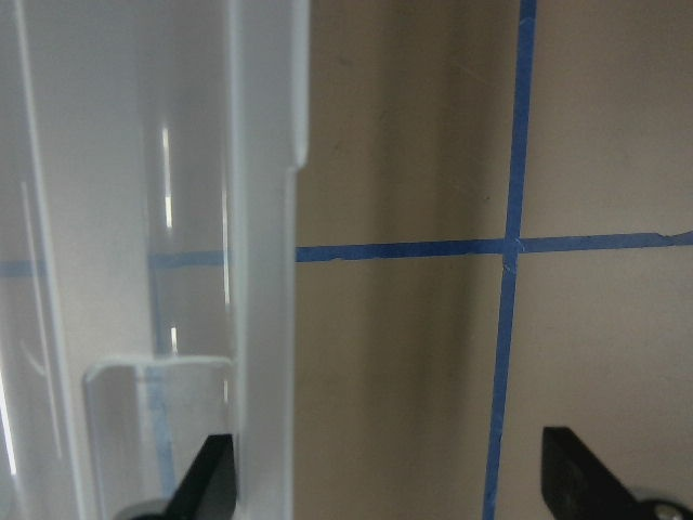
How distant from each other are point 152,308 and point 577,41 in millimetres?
307

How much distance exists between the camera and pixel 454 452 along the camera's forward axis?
14.70 inches

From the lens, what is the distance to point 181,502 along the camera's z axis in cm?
11.1

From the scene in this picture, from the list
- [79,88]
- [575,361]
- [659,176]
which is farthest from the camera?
[575,361]

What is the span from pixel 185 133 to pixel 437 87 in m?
0.150

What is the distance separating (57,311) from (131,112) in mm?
132

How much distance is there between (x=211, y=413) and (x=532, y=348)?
0.745 ft

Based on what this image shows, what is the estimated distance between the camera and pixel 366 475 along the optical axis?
0.371 meters

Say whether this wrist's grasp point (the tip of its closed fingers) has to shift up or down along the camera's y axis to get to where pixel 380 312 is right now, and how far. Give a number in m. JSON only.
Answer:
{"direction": "up", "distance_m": 0.023}

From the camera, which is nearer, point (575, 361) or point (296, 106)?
point (296, 106)

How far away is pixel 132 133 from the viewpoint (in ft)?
0.947

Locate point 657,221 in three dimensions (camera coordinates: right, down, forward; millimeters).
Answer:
(208, -26, 339)

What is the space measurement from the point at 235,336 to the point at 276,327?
27 millimetres

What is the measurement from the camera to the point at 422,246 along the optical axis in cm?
32.6

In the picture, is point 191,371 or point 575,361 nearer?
point 191,371

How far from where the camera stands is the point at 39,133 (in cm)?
28.3

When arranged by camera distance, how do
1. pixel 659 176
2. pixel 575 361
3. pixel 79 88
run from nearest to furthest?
pixel 79 88
pixel 659 176
pixel 575 361

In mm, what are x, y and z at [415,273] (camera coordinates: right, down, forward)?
(44, 9, 331)

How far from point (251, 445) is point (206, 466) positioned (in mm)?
245

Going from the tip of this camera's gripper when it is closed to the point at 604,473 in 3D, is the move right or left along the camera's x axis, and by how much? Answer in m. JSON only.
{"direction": "right", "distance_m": 0.048}

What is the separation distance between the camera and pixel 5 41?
0.268m

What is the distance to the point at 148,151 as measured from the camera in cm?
29.2

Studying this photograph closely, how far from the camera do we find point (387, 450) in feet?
1.204

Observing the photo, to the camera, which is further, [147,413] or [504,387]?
[504,387]

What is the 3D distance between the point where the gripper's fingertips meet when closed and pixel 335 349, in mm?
181

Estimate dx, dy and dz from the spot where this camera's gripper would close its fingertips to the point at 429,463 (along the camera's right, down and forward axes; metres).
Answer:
(0.048, 0.093, 0.214)

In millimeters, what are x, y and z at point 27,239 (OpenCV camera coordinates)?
(-191, -12, 299)
